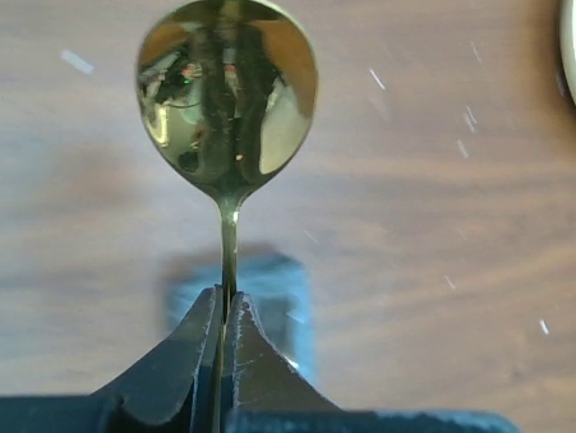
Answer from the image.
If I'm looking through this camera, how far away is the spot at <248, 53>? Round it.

12cm.

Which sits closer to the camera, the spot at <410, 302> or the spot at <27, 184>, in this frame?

The spot at <27, 184>.

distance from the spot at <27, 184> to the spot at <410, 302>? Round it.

26cm.

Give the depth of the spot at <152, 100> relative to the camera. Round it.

12cm.

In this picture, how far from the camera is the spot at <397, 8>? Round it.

34cm.

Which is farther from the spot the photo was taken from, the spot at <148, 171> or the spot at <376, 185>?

The spot at <376, 185>.

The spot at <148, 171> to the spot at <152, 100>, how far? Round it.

17cm.

